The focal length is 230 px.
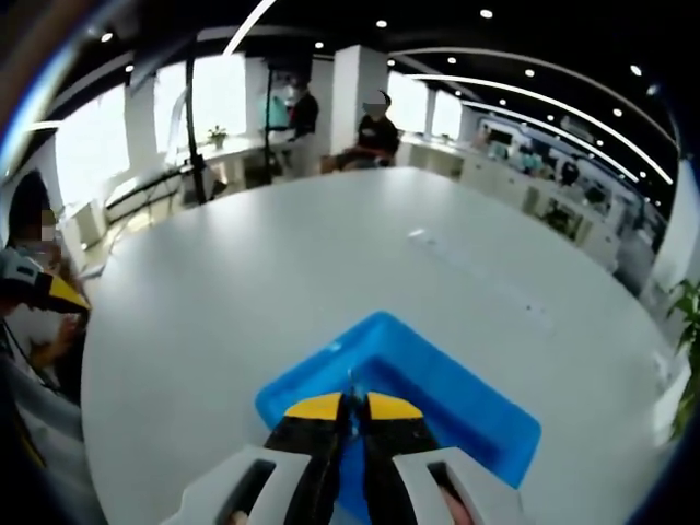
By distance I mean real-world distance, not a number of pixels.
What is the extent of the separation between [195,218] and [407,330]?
1.742 feet

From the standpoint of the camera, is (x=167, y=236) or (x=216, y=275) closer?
(x=216, y=275)

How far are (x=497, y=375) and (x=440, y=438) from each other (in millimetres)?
98

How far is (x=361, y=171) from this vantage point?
785mm

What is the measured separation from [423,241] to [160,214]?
10.180 ft

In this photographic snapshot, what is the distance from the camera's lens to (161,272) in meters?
0.29

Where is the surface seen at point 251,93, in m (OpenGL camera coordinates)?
(-1.697, 3.115, -2.650)

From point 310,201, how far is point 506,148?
194.24 inches

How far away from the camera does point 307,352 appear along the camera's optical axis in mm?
214

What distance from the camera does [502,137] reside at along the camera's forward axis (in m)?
3.25

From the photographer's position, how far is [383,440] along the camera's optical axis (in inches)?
2.47

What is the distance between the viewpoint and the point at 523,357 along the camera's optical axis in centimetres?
21.1

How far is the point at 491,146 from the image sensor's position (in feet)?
11.63

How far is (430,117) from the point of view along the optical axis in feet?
13.63

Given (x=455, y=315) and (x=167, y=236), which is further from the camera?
(x=167, y=236)

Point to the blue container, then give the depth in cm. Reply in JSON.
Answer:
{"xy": [481, 429], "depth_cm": 13.9}

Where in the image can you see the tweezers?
[349,385]

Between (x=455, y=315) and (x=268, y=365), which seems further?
(x=455, y=315)

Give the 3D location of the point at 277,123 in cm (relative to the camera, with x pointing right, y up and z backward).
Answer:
(-57.4, 119.5, -140.2)
